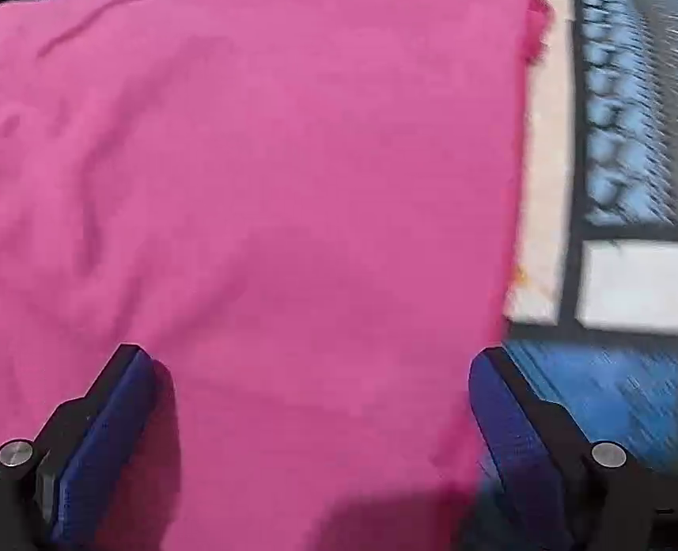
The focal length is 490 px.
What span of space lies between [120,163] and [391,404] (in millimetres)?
110

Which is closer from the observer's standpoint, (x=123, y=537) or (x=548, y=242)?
(x=123, y=537)

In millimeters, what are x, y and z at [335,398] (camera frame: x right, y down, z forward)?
(-1, 29, 114)

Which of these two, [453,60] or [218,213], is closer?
[218,213]

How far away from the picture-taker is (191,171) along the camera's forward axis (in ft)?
0.477

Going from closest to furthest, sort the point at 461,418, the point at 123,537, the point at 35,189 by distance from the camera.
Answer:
the point at 123,537
the point at 461,418
the point at 35,189

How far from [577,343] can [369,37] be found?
0.140 meters

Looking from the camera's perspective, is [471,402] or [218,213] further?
[218,213]

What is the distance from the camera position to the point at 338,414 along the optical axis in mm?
111

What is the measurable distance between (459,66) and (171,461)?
0.530ft

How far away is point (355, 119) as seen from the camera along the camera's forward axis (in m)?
0.159

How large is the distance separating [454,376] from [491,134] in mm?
84

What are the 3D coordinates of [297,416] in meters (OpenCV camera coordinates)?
(-0.009, 0.033, 0.110)

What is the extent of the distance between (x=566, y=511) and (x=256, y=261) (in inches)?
3.82

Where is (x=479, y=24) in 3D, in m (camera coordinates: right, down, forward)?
(0.061, -0.103, 0.179)

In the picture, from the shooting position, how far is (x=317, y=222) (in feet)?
0.456

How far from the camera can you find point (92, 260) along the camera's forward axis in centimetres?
12.6

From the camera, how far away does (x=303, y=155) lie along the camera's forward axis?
0.496ft

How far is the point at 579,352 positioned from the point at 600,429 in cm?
2.2

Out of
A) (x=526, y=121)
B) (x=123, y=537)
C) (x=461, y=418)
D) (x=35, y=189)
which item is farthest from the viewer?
(x=526, y=121)

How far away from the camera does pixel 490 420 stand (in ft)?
0.326

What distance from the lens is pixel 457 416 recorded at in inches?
4.41

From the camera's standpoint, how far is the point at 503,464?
9.0 cm
